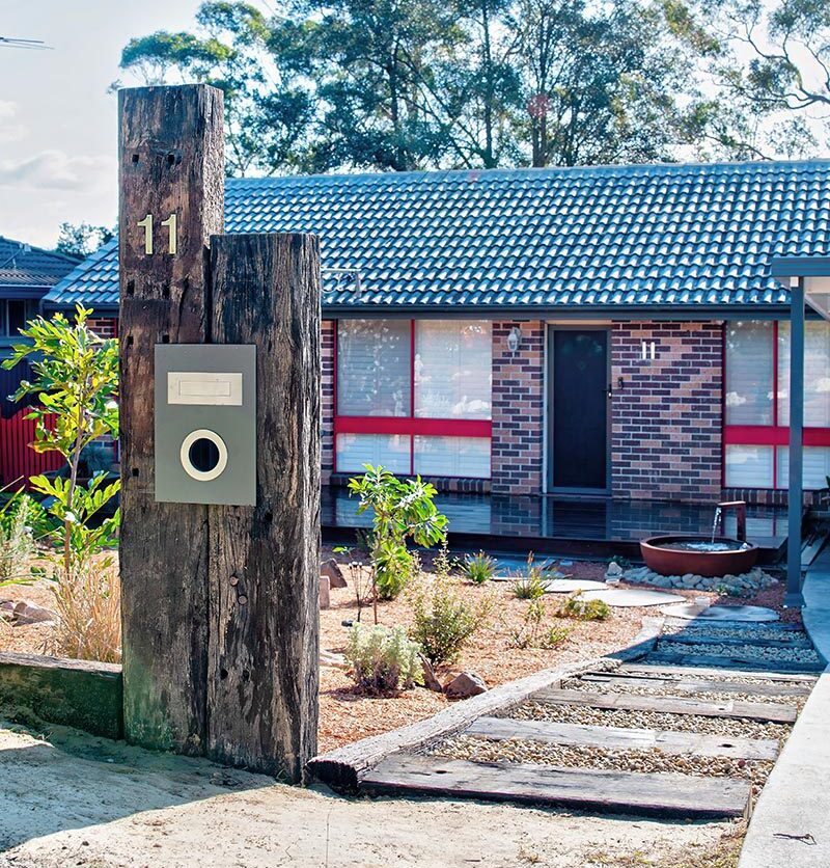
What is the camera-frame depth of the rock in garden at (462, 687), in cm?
725.4
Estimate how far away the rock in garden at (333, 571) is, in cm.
1125.0
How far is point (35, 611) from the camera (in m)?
8.391
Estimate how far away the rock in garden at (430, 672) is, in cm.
751.0
